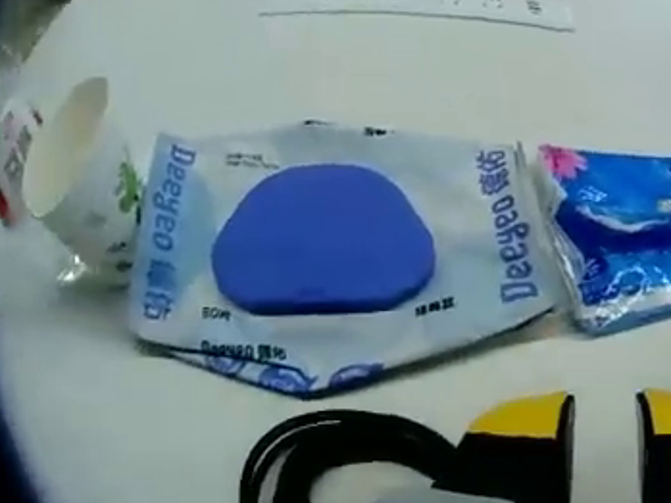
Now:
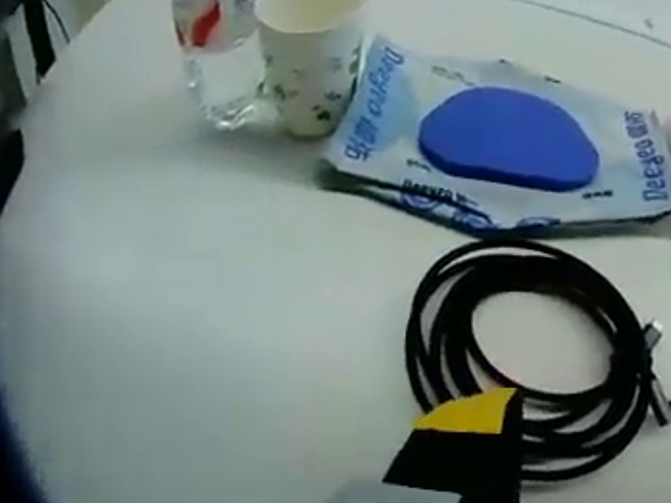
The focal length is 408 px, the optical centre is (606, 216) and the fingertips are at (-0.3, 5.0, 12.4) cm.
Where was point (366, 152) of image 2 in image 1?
[166, 306]
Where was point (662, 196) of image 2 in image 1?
[528, 291]
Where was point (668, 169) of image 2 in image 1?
[535, 244]
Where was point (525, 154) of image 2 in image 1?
[339, 264]
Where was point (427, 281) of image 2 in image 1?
[245, 487]
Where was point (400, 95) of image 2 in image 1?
[194, 209]
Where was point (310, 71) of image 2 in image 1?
[81, 237]
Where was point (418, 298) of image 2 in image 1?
out of view
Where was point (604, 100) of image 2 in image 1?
[447, 144]
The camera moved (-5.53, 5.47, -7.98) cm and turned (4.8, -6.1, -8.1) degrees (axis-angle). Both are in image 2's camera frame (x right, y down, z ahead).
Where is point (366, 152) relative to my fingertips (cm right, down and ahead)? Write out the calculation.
In image 1: (166, 306)
Lens distortion: too large to triangulate
Depth ≈ 18.6 cm
Right of the camera ≈ -12.7 cm
Down from the camera ≈ -3.3 cm
From the fingertips = (right, down, depth) - fingertips = (-12.7, -3.3, 18.6) - (-0.3, 5.0, 12.4) = (-12.4, -8.3, 6.2) cm
Between the fingers? no
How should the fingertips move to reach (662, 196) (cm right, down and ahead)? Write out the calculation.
In image 1: (528, 291)
Lens distortion: small
Corrected for the turn = (528, 291) rotated by (-4.8, 6.1, 8.1) degrees = (559, 317)
Parallax in y = 317 - 196 = 121 px
Pixels from centre = 317 - 216 = 101 px
Depth = (focal length · move down - pixels from centre · move ahead) / parallax = (408 · 5.47 - 101 · (-7.98)) / 121 = (2231.76 - (-805.98)) / 121 = 3037.74 / 121 = 25.1 cm
Right of the camera = (x - centre x) · depth / focal length = (662 - 606) · 25.1 / 408 = 3.4 cm
Down from the camera = (y - centre y) · depth / focal length = (196 - 216) · 25.1 / 408 = -1.2 cm
From the fingertips = (right, down, depth) - fingertips = (3.4, -1.2, 25.1) - (-0.3, 5.0, 12.4) = (3.7, -6.2, 12.7) cm
Between the fingers? no
